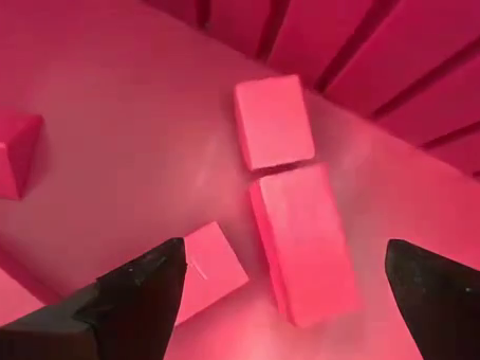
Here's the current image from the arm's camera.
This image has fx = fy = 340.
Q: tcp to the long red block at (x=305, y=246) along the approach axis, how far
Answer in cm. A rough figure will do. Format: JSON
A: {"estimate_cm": 3}
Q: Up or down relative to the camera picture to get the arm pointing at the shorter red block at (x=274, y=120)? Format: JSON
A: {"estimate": "up"}
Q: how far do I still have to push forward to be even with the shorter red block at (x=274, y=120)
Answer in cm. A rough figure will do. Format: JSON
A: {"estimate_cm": 6}
